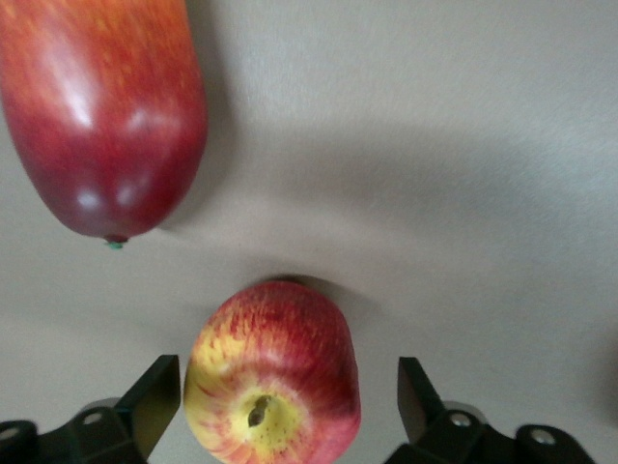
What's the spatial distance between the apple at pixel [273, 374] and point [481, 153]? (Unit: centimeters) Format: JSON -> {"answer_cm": 12.4}
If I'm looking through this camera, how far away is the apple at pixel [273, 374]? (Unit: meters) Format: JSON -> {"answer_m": 0.128}
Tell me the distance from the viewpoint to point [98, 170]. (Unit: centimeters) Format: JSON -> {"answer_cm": 12.0}
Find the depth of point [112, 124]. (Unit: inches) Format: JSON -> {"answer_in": 4.5}
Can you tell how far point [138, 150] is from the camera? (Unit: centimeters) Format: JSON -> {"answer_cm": 12.0}
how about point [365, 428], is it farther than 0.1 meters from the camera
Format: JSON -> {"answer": true}
